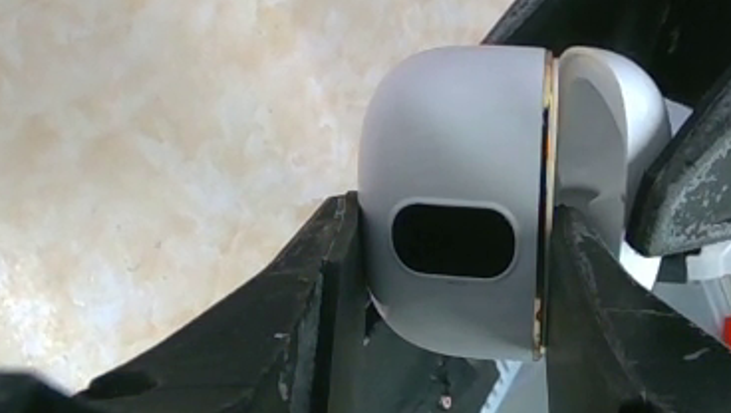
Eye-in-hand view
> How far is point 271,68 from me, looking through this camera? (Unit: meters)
0.479 m
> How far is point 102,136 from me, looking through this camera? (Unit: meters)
0.403 m
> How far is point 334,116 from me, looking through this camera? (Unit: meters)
0.513 m
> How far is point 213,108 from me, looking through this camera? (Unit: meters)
0.449 m
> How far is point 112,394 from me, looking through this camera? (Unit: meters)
0.074 m
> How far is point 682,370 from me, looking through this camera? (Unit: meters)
0.078 m
